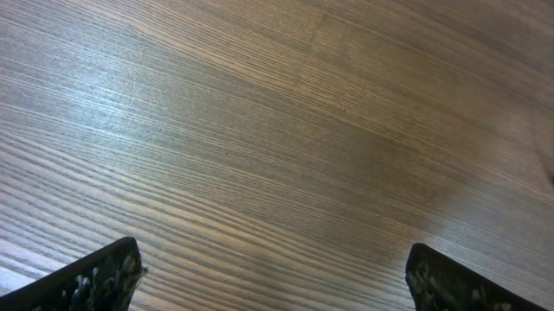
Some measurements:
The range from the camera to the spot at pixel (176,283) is 9 inches.
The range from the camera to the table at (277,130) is 11 inches.
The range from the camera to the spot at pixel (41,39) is 9 inches.
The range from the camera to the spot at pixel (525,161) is 13 inches.
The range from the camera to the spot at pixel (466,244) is 12 inches.
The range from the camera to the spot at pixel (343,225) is 11 inches.
